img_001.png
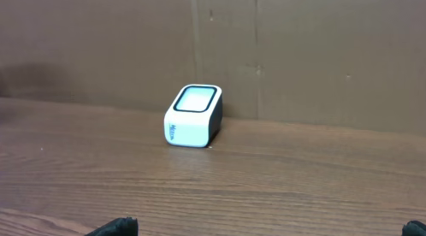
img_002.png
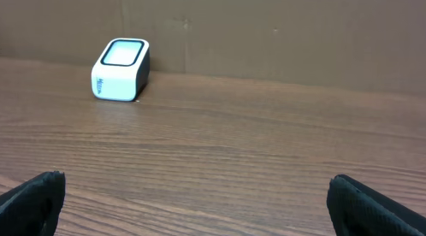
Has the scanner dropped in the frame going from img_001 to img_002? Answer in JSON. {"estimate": "no"}
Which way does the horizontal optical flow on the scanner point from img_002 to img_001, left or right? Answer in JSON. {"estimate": "right"}
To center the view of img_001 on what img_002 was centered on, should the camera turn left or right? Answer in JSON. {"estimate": "right"}
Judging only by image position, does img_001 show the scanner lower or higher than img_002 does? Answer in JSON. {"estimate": "lower"}
